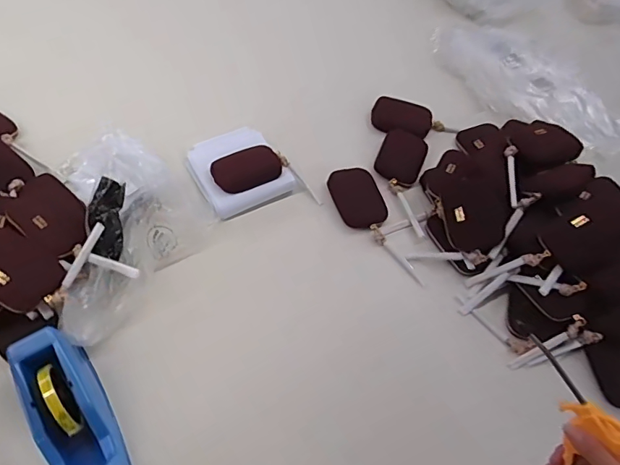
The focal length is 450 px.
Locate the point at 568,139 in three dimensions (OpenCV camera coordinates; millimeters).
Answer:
(465, -169, 858)

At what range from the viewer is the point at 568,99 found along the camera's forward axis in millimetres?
1017

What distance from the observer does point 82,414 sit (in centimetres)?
51.2

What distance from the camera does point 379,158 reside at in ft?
2.830

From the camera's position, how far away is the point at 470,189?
75.6 centimetres

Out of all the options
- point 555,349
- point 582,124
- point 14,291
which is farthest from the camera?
point 582,124

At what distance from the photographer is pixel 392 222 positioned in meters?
0.797

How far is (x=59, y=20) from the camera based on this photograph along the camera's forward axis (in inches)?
41.35

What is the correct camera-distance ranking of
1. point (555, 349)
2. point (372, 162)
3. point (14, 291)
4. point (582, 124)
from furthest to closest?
1. point (582, 124)
2. point (372, 162)
3. point (555, 349)
4. point (14, 291)

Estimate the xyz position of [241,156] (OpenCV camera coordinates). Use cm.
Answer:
(-12.0, -13.2, 76.6)

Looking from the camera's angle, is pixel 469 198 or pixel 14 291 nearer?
pixel 14 291

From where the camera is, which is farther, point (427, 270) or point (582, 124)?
point (582, 124)

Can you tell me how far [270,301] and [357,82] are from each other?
17.98 inches

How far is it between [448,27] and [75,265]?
98.0cm

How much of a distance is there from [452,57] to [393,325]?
0.653 meters

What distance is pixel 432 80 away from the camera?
3.560ft

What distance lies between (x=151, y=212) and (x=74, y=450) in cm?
33.1

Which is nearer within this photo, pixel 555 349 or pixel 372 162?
pixel 555 349

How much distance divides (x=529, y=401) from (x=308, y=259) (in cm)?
38.4

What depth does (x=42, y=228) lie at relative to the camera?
0.605m

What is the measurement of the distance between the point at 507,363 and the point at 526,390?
4.2 centimetres

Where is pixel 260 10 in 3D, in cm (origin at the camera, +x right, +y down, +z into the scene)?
(-10.4, -45.7, 90.0)

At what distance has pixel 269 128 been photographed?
86.6 centimetres
